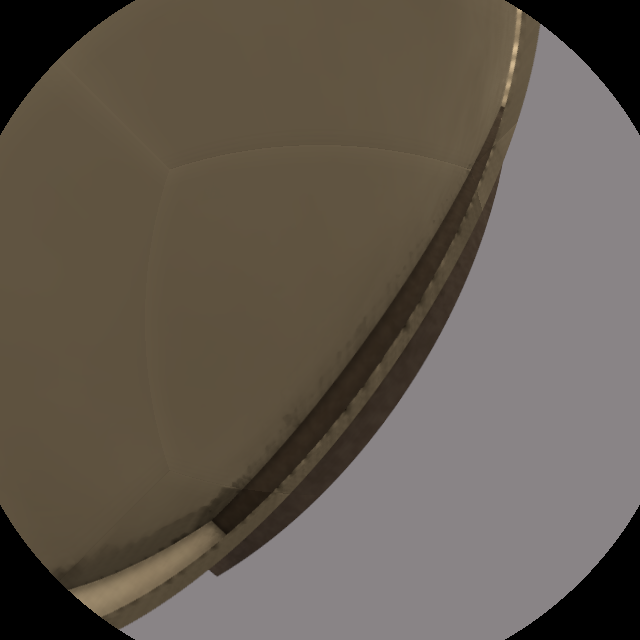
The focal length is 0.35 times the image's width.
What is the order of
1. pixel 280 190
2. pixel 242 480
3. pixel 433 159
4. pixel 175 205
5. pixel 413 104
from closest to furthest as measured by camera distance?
pixel 175 205 → pixel 280 190 → pixel 413 104 → pixel 433 159 → pixel 242 480

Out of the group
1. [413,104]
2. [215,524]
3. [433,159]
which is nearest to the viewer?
[413,104]

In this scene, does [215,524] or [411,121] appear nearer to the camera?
[411,121]

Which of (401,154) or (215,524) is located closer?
(401,154)

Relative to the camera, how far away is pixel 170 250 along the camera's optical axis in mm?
67

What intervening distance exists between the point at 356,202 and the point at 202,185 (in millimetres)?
128

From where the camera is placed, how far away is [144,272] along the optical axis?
0.204 ft

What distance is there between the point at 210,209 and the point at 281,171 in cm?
3.9

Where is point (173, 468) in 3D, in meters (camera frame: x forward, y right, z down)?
(0.146, -0.139, 0.141)

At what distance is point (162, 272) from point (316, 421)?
65.2cm

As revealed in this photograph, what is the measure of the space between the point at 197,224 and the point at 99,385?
83 mm

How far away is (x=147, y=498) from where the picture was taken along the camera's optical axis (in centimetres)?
12.5

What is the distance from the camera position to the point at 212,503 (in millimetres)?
360

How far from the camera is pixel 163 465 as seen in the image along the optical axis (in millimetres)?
129

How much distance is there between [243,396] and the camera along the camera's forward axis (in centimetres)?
19.2

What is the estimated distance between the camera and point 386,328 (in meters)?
0.701

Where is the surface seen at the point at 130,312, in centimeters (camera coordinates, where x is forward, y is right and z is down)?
(6.4, -7.3, -0.3)

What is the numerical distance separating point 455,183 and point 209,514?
1.366 m

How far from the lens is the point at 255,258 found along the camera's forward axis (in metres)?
0.110

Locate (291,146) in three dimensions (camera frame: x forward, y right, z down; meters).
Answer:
(0.080, -0.013, -0.079)

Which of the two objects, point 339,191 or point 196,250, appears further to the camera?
point 339,191

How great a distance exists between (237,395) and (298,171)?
17.7 centimetres

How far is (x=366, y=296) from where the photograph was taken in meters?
0.366
